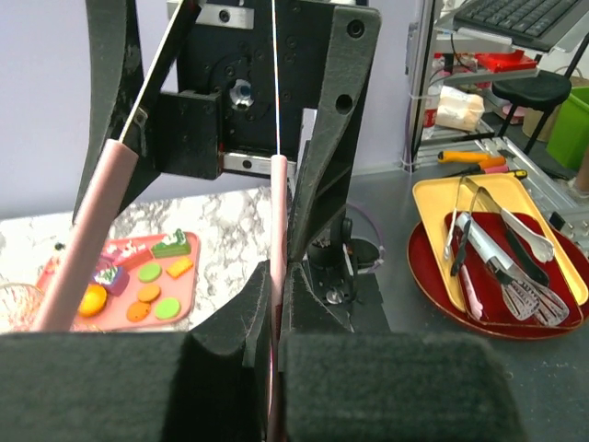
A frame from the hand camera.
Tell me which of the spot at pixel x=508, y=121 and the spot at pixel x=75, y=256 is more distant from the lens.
the spot at pixel x=508, y=121
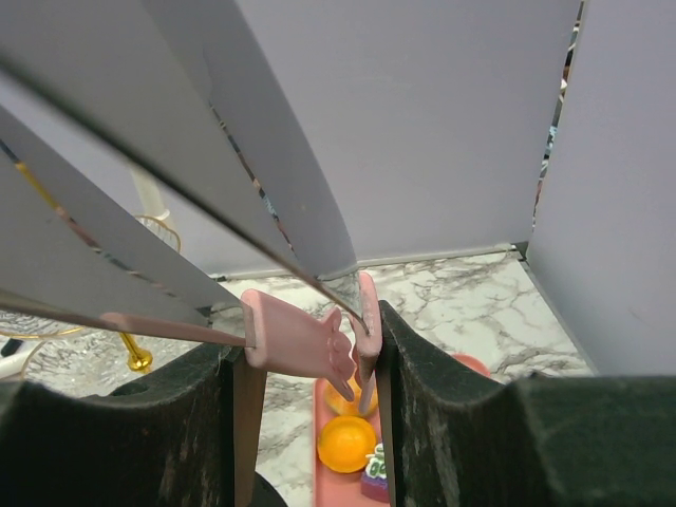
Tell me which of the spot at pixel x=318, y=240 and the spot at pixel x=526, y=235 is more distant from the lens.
the spot at pixel x=526, y=235
